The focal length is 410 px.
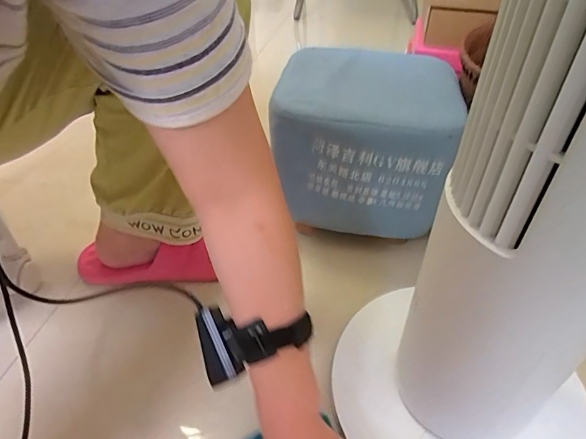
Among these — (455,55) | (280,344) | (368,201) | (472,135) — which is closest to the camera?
(472,135)

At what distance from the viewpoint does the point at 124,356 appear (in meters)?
0.51

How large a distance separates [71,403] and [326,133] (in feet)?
1.44

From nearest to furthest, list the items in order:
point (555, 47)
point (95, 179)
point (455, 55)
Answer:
point (555, 47), point (95, 179), point (455, 55)

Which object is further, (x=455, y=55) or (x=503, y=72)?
(x=455, y=55)

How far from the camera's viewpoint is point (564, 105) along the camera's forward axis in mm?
195

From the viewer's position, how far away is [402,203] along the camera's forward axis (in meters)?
0.57

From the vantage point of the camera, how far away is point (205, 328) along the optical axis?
37.6 centimetres

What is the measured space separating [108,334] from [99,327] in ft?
0.05

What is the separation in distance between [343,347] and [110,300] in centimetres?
30.9

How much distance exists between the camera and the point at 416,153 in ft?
1.71

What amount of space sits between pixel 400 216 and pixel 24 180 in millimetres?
686

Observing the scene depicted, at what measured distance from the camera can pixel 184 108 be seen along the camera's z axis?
254 millimetres

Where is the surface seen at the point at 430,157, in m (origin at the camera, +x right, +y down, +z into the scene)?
(0.176, -0.079, 0.521)

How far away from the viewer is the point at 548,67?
19.5 cm

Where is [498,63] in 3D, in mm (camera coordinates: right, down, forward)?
(115, -87, 227)

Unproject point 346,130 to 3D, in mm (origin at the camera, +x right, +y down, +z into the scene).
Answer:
(68, -114, 527)

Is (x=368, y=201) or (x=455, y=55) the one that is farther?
(x=455, y=55)

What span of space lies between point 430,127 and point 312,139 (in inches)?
5.94

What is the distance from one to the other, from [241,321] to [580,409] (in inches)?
15.27

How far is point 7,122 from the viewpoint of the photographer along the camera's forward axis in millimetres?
393

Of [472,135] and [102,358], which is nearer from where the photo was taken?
[472,135]

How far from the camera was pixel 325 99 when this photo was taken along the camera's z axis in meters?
0.56
